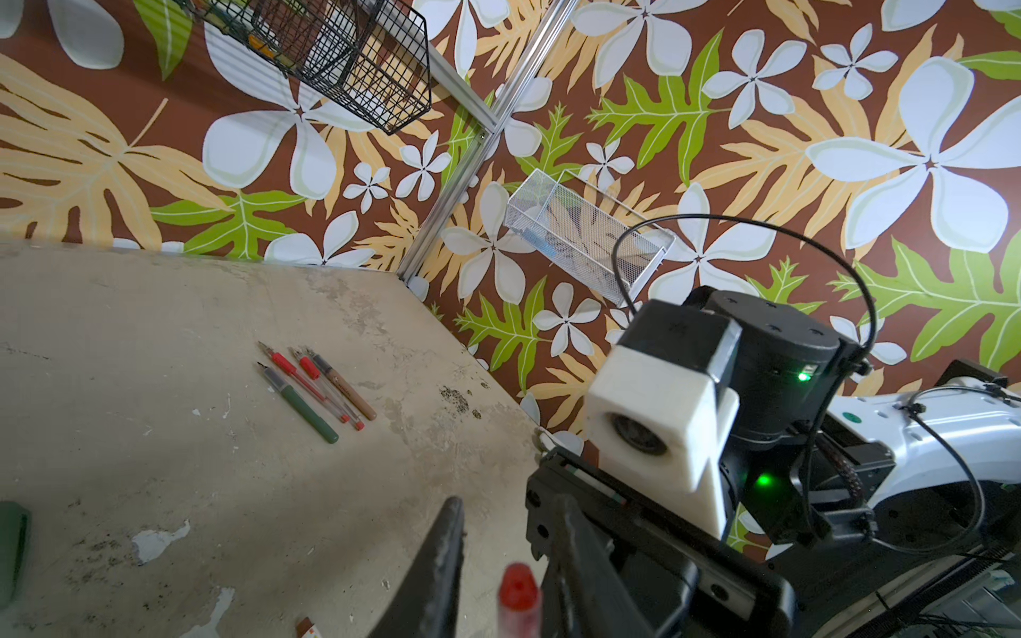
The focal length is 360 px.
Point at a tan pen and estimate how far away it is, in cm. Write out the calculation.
Position in the image: (324, 366)
Opposite edges: (305, 348), (374, 418)
Span in the image = √((374 - 305)² + (418 - 348)²) = 98 px
Real span ≈ 12.6 cm
Depth = focal length · real span / span in the image = 360 · 12.6 / 98 = 46.3 cm
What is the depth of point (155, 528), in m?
0.250
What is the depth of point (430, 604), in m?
0.061
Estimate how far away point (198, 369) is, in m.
0.358
